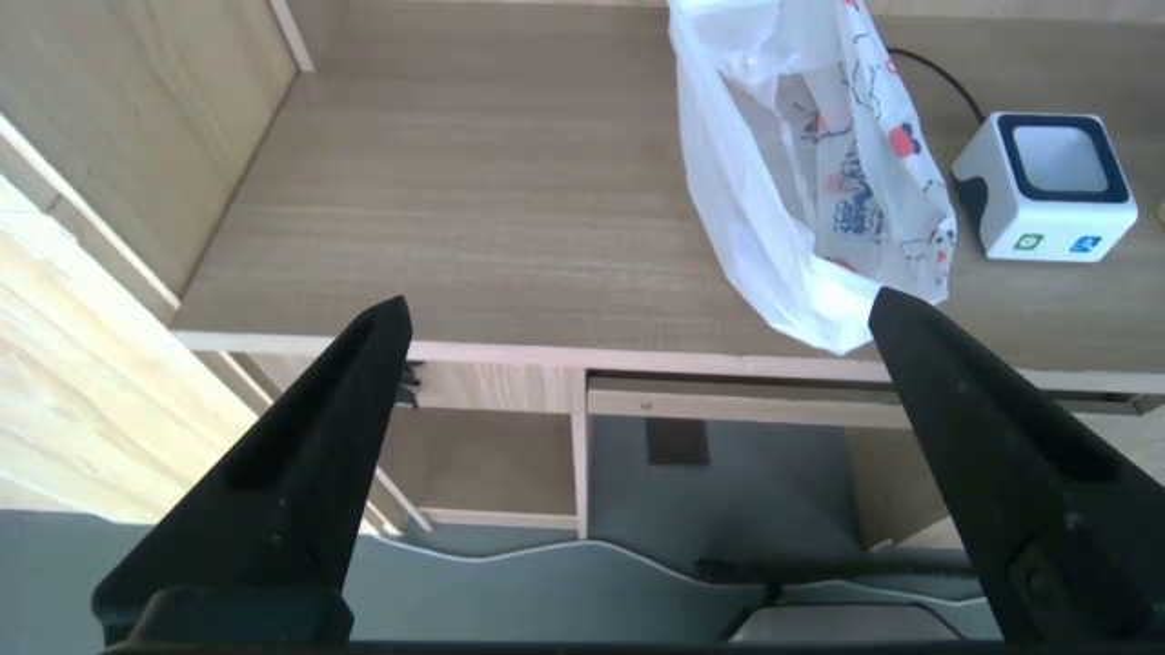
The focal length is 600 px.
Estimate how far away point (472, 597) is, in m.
0.990
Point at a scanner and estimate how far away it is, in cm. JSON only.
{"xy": [1053, 179], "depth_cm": 46.3}
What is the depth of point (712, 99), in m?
0.438
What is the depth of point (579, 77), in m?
0.616
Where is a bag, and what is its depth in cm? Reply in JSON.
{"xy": [812, 181], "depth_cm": 52.8}
